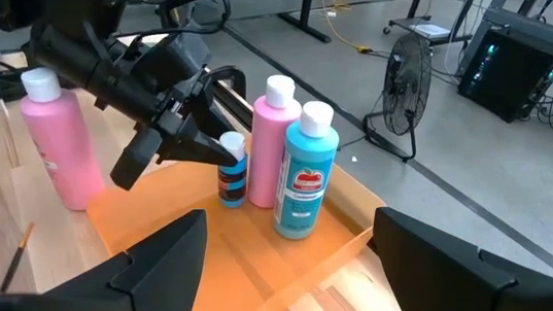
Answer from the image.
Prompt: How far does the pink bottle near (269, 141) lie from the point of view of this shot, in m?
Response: 0.344 m

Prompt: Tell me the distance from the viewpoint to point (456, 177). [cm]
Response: 185.0 cm

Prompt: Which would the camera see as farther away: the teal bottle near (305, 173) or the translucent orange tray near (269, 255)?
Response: the translucent orange tray

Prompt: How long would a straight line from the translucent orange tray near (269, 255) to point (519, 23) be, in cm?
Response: 270.2 cm

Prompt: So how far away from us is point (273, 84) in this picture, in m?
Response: 0.321 m

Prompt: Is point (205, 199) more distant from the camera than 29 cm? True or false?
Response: true

